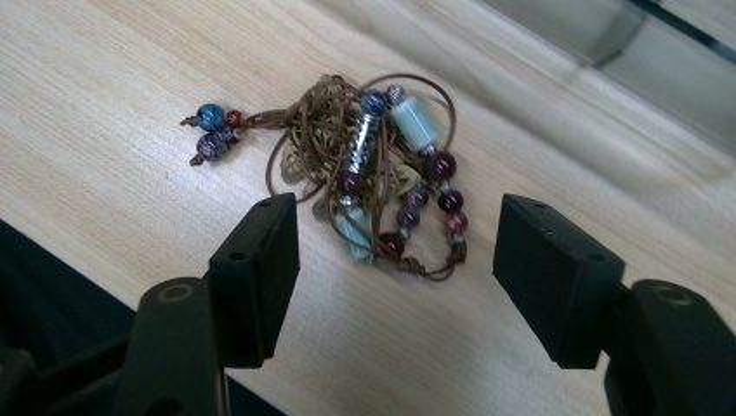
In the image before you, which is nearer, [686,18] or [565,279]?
[565,279]

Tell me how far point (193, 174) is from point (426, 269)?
9.1cm

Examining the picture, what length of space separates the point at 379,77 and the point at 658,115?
90 millimetres

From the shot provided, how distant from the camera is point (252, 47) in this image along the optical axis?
133 mm

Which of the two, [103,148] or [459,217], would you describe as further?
[103,148]

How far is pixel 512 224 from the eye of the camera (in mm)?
89

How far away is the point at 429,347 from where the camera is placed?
0.438ft

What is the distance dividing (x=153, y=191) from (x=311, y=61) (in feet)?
0.251

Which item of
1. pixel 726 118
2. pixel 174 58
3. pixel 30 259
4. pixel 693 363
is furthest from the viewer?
pixel 30 259

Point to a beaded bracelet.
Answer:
[374,174]

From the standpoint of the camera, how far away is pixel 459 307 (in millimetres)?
131

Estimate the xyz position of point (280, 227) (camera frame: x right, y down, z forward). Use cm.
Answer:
(-1.9, 0.4, 8.2)

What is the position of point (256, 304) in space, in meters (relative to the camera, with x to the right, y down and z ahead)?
(-0.020, 0.018, 0.068)

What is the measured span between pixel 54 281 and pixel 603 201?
251 millimetres

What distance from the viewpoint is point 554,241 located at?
74 mm

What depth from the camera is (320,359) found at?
13.9 centimetres

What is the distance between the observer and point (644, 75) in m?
0.117

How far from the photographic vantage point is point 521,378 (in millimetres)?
131
